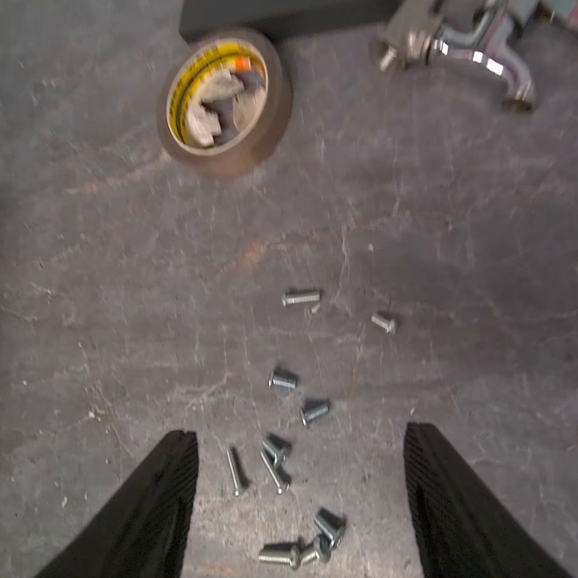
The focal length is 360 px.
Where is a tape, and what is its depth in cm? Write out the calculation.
Location: (237, 50)
Opposite edges: (180, 161), (275, 49)
Span in the image = sqrt((275 - 180)^2 + (161 - 49)^2) = 147 px
Real span: about 9.8 cm
Distance = focal length * real span / span in the image = 360 * 9.8 / 147 = 24.0 cm
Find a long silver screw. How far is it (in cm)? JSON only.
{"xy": [237, 482], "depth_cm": 21.2}
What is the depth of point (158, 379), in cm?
24.4
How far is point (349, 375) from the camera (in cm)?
20.6
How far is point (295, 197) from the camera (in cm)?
24.1
